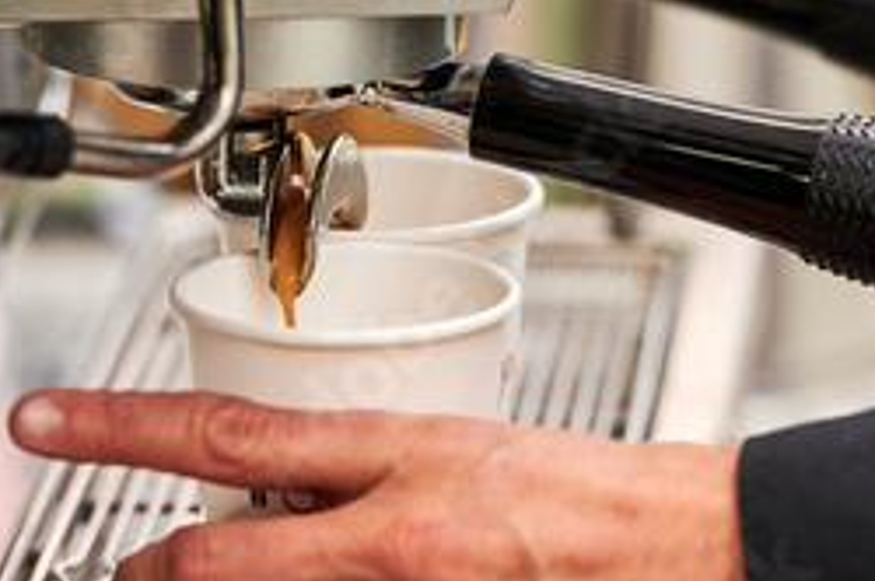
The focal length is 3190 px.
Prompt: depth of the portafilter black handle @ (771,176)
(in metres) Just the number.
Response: 0.742

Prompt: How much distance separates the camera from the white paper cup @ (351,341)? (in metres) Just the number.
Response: 0.743

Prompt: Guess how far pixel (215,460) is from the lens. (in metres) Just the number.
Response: 0.744

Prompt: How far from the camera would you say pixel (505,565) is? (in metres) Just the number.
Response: 0.739

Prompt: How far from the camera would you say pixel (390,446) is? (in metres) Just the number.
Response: 0.746

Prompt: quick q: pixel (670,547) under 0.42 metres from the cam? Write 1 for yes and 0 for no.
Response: 0

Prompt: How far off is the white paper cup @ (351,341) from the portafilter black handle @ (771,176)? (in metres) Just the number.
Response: 0.105

